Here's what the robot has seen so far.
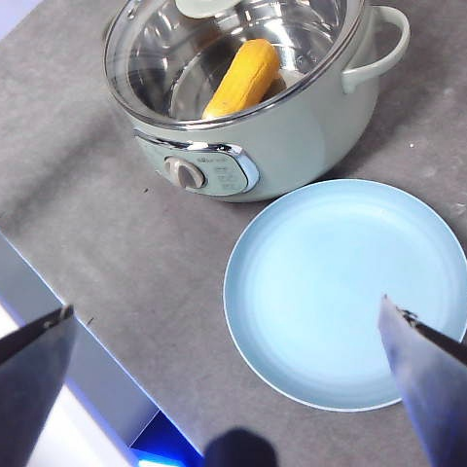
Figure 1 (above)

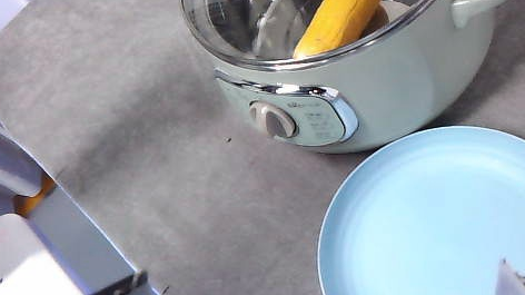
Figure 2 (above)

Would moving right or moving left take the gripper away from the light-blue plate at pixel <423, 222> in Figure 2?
Left.
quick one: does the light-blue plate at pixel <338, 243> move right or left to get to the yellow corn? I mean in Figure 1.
Left.
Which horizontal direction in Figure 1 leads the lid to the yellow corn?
Right.
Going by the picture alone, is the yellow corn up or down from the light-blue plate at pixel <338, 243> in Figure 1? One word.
Up.
